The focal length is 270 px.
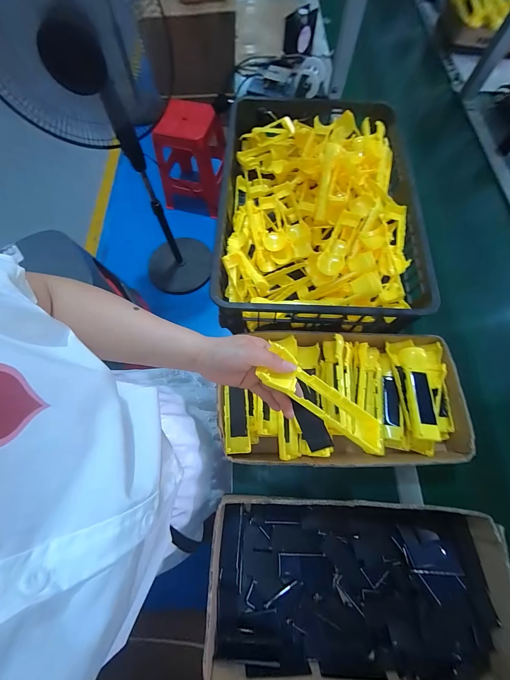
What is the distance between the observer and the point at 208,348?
0.31 meters

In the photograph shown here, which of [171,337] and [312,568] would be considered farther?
[312,568]

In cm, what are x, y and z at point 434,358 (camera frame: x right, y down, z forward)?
(36.4, 3.3, 55.4)

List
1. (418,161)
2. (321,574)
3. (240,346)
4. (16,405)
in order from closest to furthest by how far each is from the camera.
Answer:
(16,405), (240,346), (321,574), (418,161)

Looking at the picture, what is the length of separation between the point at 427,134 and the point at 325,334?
1.51m

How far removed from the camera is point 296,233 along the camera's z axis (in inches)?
24.04

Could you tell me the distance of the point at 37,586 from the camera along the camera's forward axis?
0.15 metres

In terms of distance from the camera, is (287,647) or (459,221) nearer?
(287,647)

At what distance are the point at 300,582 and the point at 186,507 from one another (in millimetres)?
230

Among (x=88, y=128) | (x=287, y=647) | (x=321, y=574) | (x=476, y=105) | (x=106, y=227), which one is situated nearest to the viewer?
(x=287, y=647)

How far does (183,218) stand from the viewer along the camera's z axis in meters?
1.73

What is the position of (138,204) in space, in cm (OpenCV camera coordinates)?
(-64.2, -75.1, 145.4)

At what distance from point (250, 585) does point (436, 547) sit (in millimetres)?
299

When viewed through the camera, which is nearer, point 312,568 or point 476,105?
point 312,568

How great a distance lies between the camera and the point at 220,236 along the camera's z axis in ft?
1.77

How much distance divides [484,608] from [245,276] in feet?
2.15

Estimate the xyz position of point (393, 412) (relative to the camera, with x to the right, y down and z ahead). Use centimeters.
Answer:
(25.9, 13.3, 51.6)

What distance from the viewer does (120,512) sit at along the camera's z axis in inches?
7.62

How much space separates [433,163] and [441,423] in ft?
4.63

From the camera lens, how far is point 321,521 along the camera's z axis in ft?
1.54

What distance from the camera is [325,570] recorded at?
1.514 ft

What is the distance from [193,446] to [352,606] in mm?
350

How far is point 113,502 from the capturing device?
0.19 meters
